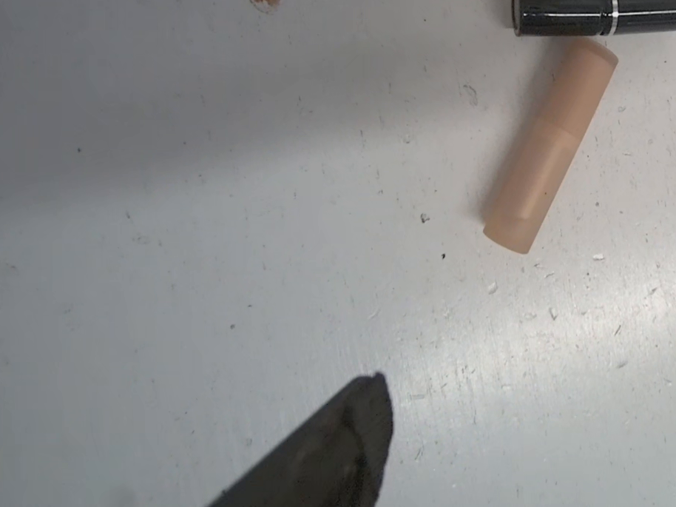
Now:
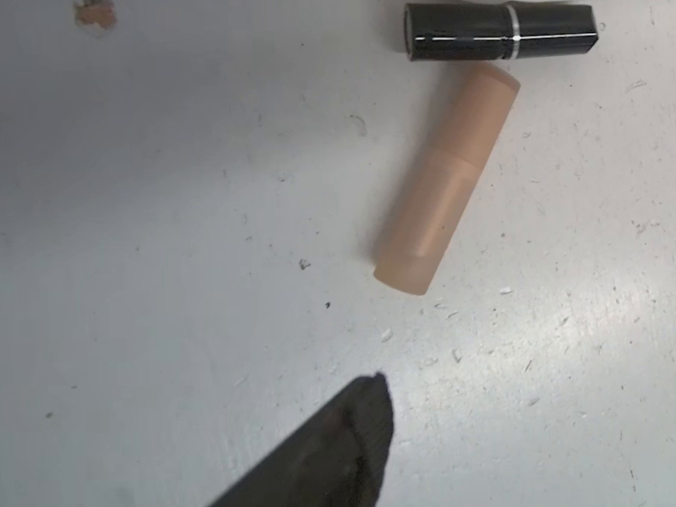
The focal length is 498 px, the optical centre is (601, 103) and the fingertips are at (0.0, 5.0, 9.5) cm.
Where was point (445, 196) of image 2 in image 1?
[546, 164]
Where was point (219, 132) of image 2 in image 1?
[357, 97]
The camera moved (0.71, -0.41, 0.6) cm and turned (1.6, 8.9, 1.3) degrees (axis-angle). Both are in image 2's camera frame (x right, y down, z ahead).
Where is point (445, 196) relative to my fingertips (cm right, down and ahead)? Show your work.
Match in image 1: (546, 164)
Lens distortion: small
With the camera's turn undone = (546, 164) rotated by (-1.6, -8.9, -1.3) degrees = (467, 182)
Disparity in x = 467 - 445 = 22 px
Pixels from centre = 467 - 601 = -134 px
Depth = (focal length · move right - pixels from centre · move ahead) / disparity = (498 · 0.71 - (-134) · 0.6) / 22 = (353.58 - (-80.4)) / 22 = 433.98 / 22 = 19.7 cm
Right of the camera ≈ -6.2 cm
Down from the camera ≈ 3.5 cm
Offset = (right, down, depth) - fingertips = (-6.2, 3.5, 19.7) - (0.0, 5.0, 9.5) = (-6.2, -1.5, 10.2) cm
Would closing now pinch that exact spot? no
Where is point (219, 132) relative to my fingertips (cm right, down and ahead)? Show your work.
Match in image 1: (357, 97)
Lens distortion: small
With the camera's turn undone = (357, 97) rotated by (-1.6, -8.9, -1.3) degrees = (252, 118)
Disparity in x = 252 - 219 = 33 px
Pixels from centre = 252 - 601 = -349 px
Depth = (focal length · move right - pixels from centre · move ahead) / disparity = (498 · 0.71 - (-349) · 0.6) / 33 = (353.58 - (-209.4)) / 33 = 562.98 / 33 = 17.1 cm
Right of the camera = (x - centre x) · depth / focal length = (219 - 601) · 17.1 / 498 = -13.1 cm
Down from the camera = (y - centre y) · depth / focal length = (132 - 103) · 17.1 / 498 = 1.0 cm
Offset = (right, down, depth) - fingertips = (-13.1, 1.0, 17.1) - (0.0, 5.0, 9.5) = (-13.1, -4.0, 7.6) cm
Would closing now pinch that exact spot? no
